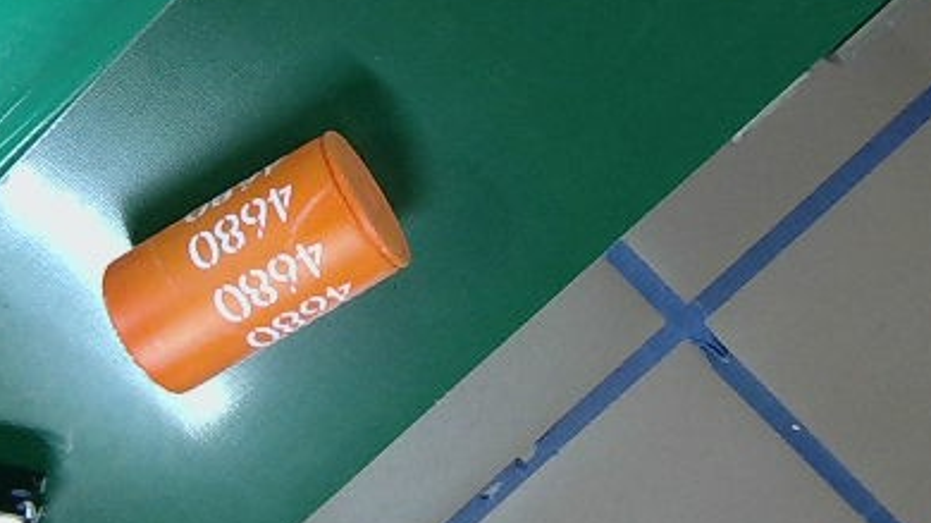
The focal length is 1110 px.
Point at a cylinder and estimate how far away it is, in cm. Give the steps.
Location: (301, 235)
Endpoints: (122, 341), (380, 192)
Size in the image = √((380 − 122)² + (341 − 192)²) = 298 px
Physical size ≈ 8.9 cm
Depth = focal length × physical size / size in the image = 1110 × 8.9 / 298 = 33.2 cm
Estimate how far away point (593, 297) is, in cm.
43.9
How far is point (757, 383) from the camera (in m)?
0.45
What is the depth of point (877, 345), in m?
0.45
